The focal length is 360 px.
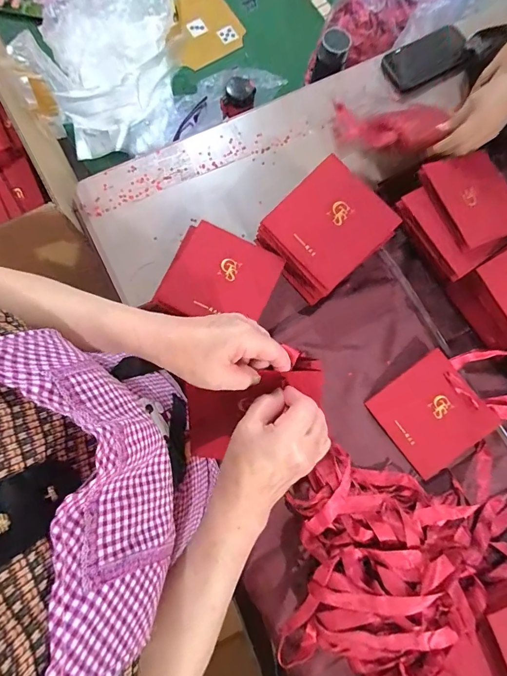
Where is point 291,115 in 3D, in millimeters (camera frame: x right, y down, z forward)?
(67, -389, 638)

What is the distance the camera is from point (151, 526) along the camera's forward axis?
0.868ft

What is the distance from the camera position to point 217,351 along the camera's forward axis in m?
0.306

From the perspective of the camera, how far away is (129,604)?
0.742 feet

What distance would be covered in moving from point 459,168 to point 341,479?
1.561 ft

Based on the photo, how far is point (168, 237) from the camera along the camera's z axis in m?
0.591

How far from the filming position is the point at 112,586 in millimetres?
217

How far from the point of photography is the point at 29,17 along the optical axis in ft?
3.157

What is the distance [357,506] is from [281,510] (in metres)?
0.107

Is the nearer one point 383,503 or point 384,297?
point 383,503

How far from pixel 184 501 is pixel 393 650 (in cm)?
31.2

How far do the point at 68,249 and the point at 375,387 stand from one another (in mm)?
555

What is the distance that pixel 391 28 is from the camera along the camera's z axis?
31.20 inches

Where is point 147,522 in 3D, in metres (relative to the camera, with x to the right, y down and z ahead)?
(-0.076, 0.132, 0.263)

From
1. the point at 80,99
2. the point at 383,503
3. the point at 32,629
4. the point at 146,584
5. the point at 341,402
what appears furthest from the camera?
the point at 80,99

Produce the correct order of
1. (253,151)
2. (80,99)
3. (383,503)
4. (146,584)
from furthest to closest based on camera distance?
(80,99), (253,151), (383,503), (146,584)

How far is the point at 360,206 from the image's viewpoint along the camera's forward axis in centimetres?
51.0

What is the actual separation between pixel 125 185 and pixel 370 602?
68.9cm

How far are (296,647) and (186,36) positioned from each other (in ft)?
4.256

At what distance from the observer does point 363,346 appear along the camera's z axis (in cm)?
57.3

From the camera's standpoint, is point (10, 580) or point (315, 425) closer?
point (10, 580)

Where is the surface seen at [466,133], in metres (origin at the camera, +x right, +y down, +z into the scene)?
(0.304, -0.292, 0.522)
